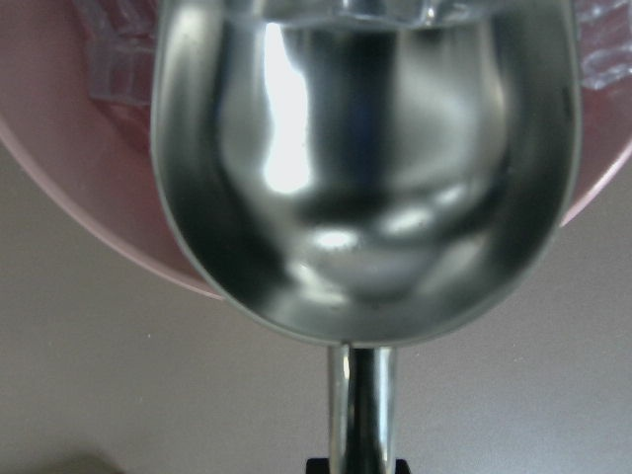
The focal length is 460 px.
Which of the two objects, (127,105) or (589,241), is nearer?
(127,105)

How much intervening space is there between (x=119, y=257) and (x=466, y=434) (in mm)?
220

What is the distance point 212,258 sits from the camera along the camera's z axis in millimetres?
116

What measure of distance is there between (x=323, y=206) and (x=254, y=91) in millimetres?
33

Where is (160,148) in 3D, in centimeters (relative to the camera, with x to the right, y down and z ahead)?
(-3.8, -2.1, 11.2)

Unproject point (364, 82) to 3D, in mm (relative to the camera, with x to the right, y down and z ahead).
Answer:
(12, -38, 114)

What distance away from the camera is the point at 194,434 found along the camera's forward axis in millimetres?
257

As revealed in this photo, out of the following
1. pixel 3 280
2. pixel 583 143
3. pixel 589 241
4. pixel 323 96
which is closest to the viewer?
pixel 323 96

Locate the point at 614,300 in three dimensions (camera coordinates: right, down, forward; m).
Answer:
(0.168, 0.037, 0.257)

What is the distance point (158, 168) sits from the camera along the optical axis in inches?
4.44

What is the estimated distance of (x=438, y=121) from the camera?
11.5 cm

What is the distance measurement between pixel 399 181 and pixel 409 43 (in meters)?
0.034

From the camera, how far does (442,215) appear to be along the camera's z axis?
11.9cm

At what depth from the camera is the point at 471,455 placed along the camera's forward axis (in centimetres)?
27.7

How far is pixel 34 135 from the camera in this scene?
12.9 centimetres

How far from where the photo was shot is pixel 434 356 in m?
0.256

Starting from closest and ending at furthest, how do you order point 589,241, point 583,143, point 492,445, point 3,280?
1. point 583,143
2. point 3,280
3. point 589,241
4. point 492,445

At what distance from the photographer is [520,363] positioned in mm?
262

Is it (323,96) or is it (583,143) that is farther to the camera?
(583,143)

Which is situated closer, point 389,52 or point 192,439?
point 389,52

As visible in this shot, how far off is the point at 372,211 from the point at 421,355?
162mm

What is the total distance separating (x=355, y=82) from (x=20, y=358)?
0.228m

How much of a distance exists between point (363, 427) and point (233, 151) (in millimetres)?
71
